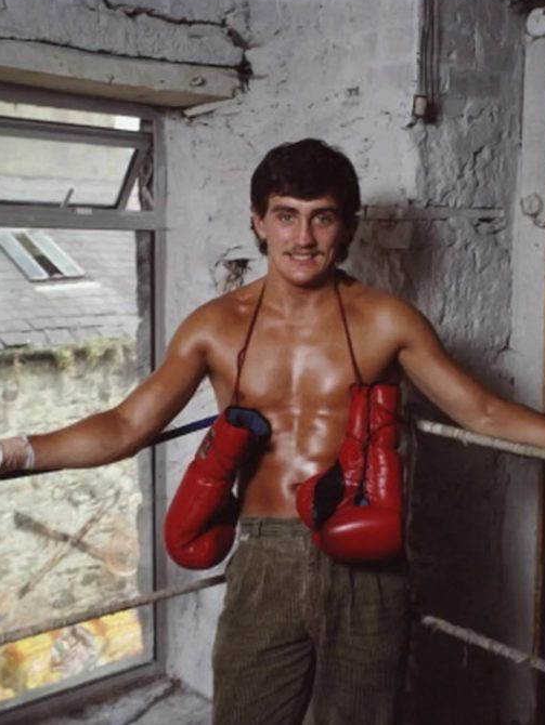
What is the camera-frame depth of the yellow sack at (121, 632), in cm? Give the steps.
Edges: (117, 612), (127, 656)
Physical span across the view ≈ 21.9 cm
Apparent span = √((127 − 117)² + (656 − 612)²) = 45 px
Focal length ≈ 860 px
Depth = focal length × physical span ÷ apparent span = 860 × 21.9 ÷ 45 = 418.5 cm
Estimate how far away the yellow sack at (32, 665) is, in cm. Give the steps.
Edges: (30, 636), (30, 689)
Physical span across the view ≈ 24.6 cm
Apparent span = 689 − 636 = 53 px
Depth = focal length × physical span ÷ apparent span = 860 × 24.6 ÷ 53 = 399.2 cm
